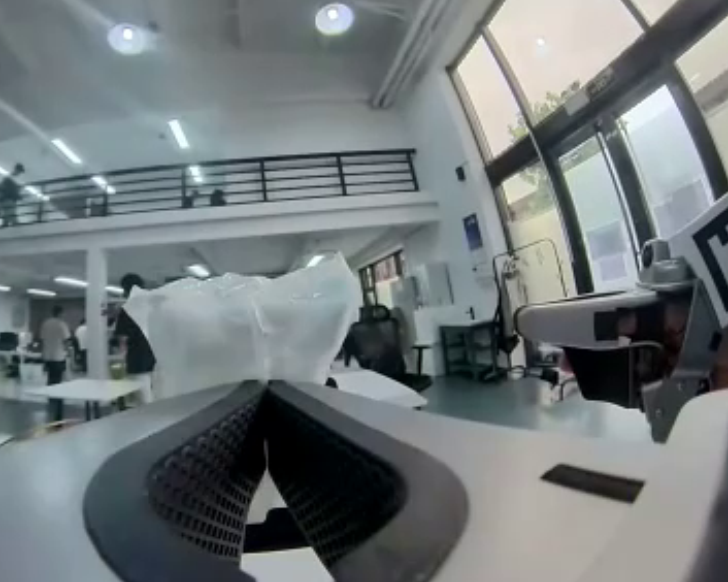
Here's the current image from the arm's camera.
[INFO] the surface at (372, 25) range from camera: 156 inches
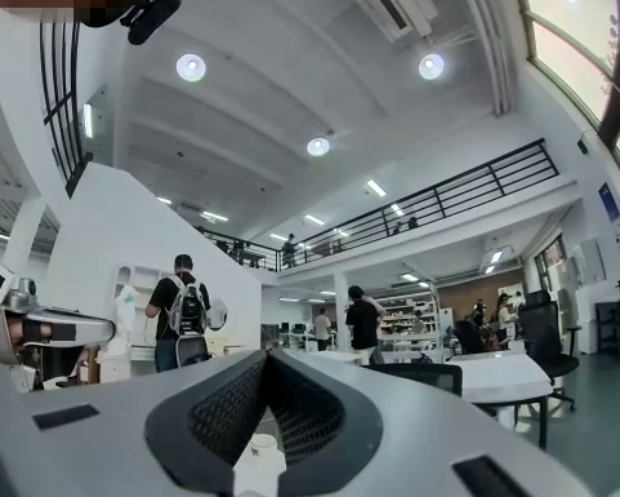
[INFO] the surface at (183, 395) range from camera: 2 inches
